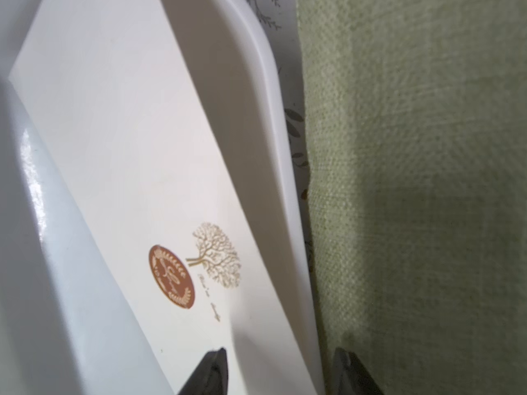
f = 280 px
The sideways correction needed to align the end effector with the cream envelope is 6.7 cm to the left.
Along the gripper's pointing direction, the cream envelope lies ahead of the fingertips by 4.9 cm.
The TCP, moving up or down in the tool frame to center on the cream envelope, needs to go 8.4 cm up.
